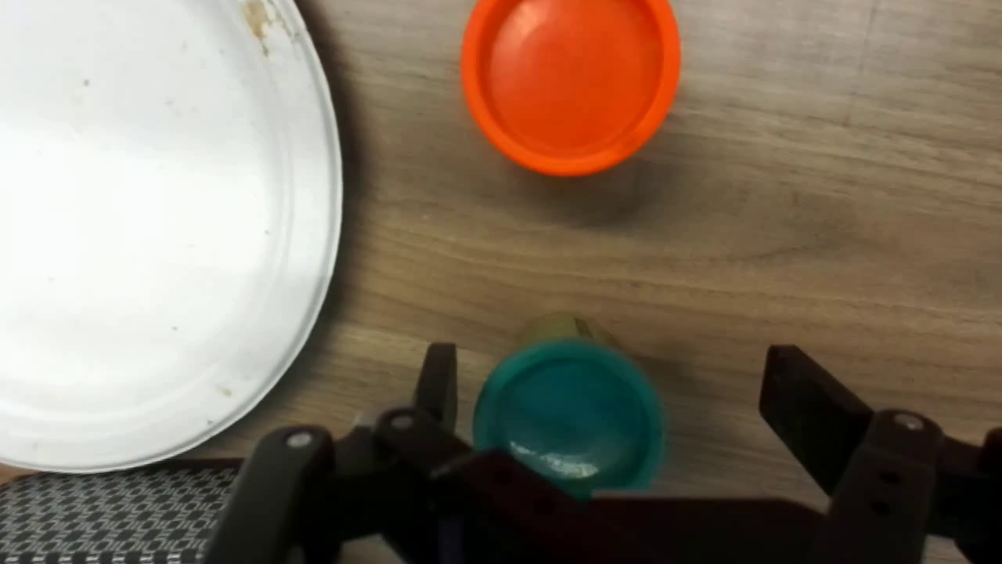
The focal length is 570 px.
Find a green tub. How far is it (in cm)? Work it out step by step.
Position in the image: (571, 416)
Opposite edges: (494, 368), (664, 448)
Apparent size = sqrt((664 - 494)^2 + (448 - 368)^2) = 188 px
Real size ≈ 4.9 cm
Distance from the camera = focal length * real size / apparent size = 570 * 4.9 / 188 = 14.9 cm
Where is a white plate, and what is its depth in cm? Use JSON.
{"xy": [157, 258], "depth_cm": 20.9}
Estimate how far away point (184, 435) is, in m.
0.203
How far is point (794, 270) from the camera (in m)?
0.190
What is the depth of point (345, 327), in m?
0.210
